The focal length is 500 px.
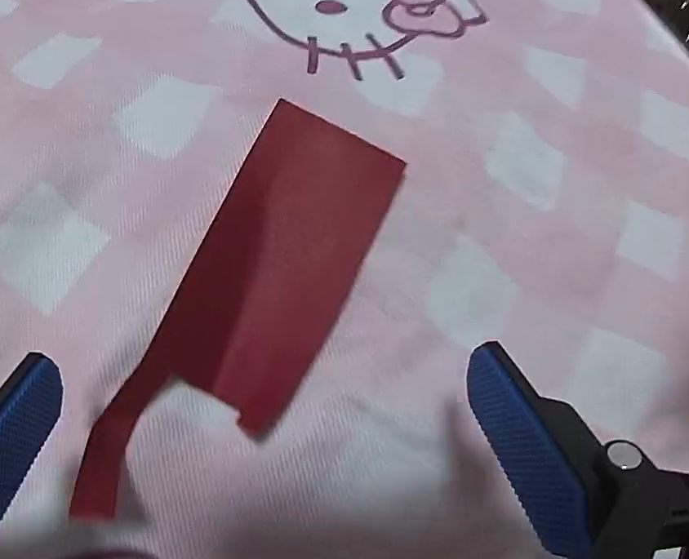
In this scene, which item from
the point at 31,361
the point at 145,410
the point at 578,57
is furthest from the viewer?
the point at 578,57

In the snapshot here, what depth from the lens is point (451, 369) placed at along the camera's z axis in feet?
0.52

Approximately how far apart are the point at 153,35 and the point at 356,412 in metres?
0.18

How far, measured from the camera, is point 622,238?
0.626ft

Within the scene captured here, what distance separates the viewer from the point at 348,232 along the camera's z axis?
0.16 meters

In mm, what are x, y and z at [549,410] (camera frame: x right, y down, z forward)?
(41, 26, 91)

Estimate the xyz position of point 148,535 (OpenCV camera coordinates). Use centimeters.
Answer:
(-5.2, 7.6, 12.3)

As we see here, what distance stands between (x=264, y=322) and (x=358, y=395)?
3.6 centimetres

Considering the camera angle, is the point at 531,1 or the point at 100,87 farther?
the point at 531,1

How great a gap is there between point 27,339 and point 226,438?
6.9 cm

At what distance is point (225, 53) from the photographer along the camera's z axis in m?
0.19

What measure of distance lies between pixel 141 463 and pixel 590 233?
18.4 centimetres

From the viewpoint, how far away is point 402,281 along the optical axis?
16.5 cm

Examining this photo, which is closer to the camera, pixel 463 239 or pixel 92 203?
pixel 92 203

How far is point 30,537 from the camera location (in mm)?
111

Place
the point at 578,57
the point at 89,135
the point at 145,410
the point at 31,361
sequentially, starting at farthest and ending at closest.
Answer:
the point at 578,57 → the point at 89,135 → the point at 145,410 → the point at 31,361

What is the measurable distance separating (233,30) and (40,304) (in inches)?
5.58

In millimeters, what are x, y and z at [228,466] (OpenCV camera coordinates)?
(-32, 55, 137)

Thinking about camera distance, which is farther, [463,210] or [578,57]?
[578,57]

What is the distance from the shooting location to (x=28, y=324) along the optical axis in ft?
0.44

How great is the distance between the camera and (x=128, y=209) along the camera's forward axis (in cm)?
15.8

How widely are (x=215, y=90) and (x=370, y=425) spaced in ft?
0.45

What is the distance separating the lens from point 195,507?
0.13 m
